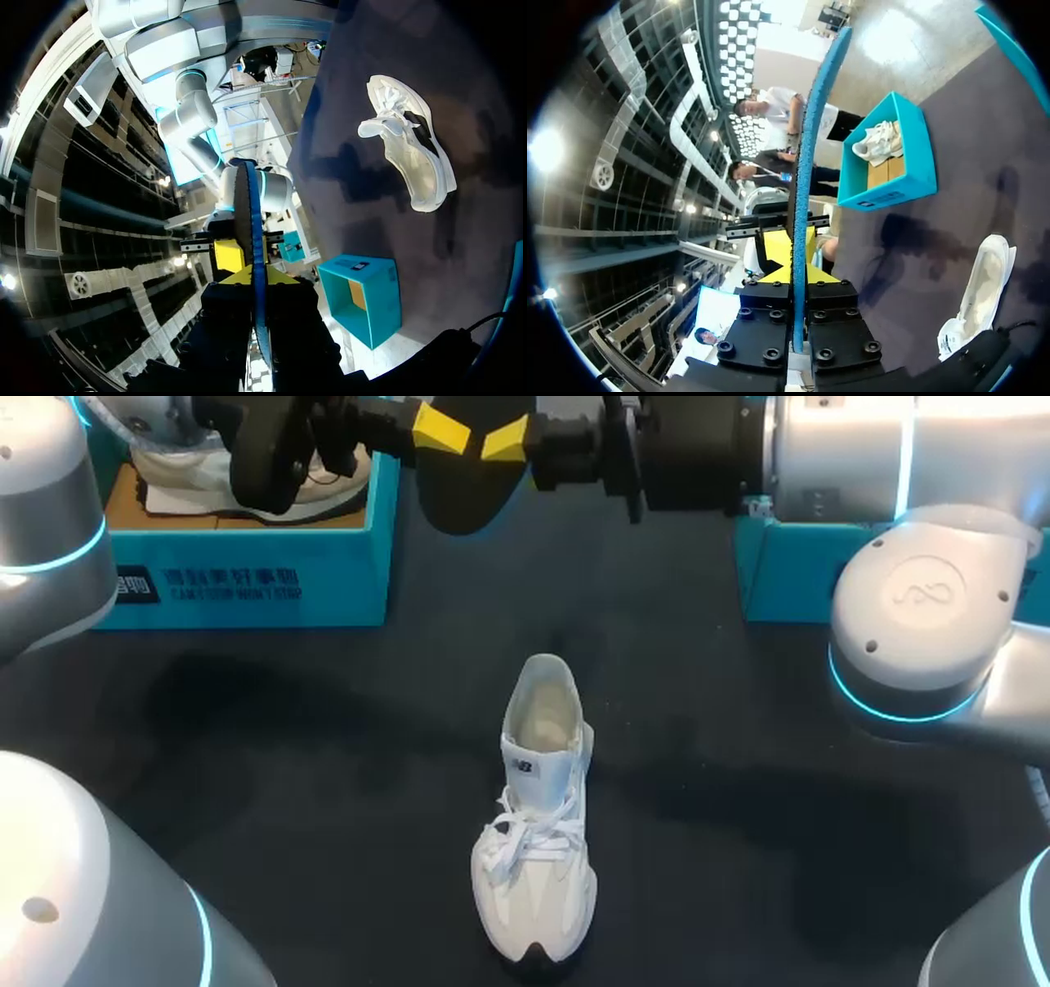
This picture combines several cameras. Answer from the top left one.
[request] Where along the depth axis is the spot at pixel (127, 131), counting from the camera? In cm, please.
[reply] 392.9
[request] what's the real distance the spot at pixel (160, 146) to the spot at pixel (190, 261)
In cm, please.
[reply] 481.8
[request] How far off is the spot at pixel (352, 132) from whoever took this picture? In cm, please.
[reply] 43.6
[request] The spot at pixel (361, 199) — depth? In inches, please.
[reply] 19.7
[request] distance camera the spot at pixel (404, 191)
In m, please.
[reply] 0.308
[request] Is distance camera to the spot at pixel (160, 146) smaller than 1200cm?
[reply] Yes
